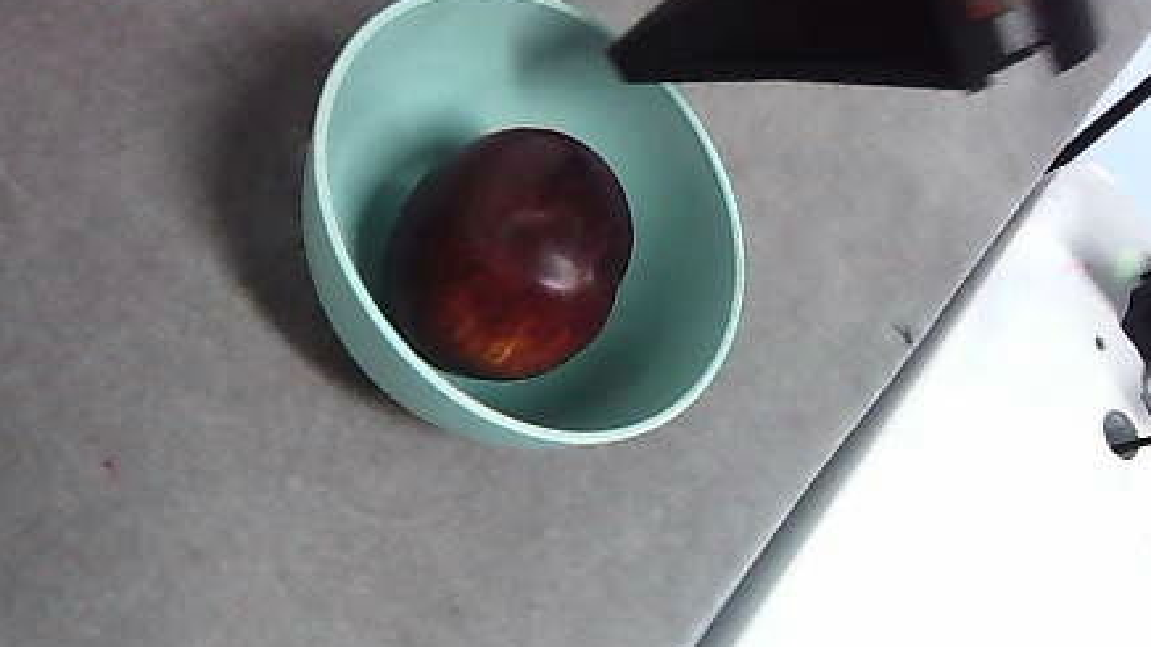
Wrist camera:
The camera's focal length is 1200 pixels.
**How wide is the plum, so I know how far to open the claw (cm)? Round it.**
6

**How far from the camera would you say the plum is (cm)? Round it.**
29

